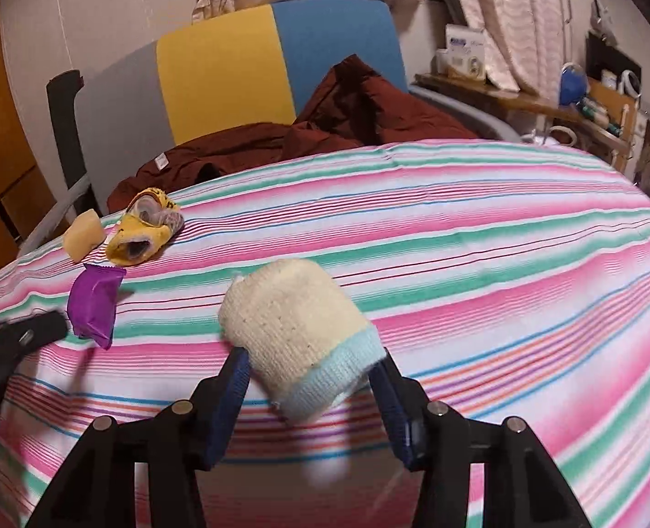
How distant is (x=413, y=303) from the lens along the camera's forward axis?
0.533 feet

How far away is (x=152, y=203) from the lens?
19.9 centimetres

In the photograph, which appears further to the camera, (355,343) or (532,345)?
(532,345)

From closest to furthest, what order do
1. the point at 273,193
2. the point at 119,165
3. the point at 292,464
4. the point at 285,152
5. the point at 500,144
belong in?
the point at 292,464 → the point at 273,193 → the point at 500,144 → the point at 285,152 → the point at 119,165

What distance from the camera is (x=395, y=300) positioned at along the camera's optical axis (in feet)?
0.544

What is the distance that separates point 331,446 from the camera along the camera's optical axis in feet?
0.347

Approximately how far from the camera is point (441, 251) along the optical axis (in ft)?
0.636

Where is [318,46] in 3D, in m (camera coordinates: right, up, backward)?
(-0.007, 0.650, -0.652)

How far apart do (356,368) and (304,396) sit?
22 mm

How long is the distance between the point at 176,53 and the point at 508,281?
965mm

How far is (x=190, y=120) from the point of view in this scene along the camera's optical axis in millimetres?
700

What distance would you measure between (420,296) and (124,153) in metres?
0.969

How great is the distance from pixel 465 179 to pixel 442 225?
9.9cm

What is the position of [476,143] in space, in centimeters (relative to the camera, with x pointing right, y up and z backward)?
(22.8, 18.1, -34.9)

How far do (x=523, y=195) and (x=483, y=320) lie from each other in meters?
0.190

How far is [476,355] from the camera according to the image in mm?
131

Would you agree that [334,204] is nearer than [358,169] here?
Yes

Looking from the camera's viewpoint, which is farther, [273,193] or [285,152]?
[285,152]

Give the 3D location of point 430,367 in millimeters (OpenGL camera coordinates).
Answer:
(55, -52, -131)

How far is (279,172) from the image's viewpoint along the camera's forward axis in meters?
0.314

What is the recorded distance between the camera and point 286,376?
98mm

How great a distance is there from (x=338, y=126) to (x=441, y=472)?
76.5 cm

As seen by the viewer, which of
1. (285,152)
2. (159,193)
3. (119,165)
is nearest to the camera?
(159,193)
